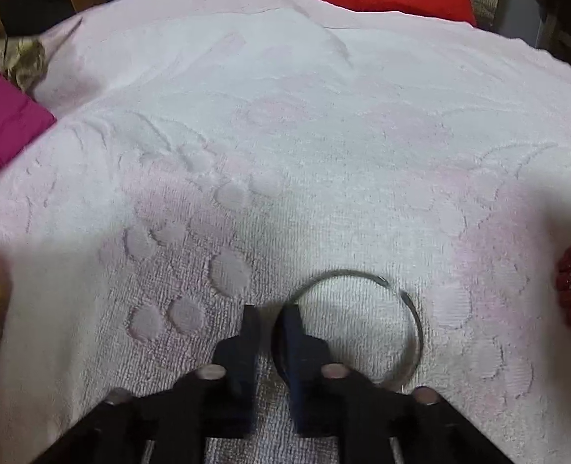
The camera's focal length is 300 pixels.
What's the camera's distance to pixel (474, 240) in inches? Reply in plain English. The depth of pixel (474, 240) is 4.9 inches.
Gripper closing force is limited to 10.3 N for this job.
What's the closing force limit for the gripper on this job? The gripper's closing force is limited to 10.3 N.
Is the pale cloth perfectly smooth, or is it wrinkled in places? Wrinkled in places
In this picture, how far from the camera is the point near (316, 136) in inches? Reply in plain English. The range from the camera to the point near (316, 136) is 6.8 inches.
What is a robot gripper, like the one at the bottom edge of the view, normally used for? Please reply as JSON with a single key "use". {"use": "grasping and holding objects"}
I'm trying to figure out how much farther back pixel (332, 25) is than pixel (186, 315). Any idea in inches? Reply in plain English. The range offset of pixel (332, 25) beyond pixel (186, 315) is 7.2 inches.
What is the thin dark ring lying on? The thin dark ring is lying on the pale, dotted cloth.
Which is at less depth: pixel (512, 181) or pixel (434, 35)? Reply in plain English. Between pixel (512, 181) and pixel (434, 35), the lens is nearest to pixel (512, 181).
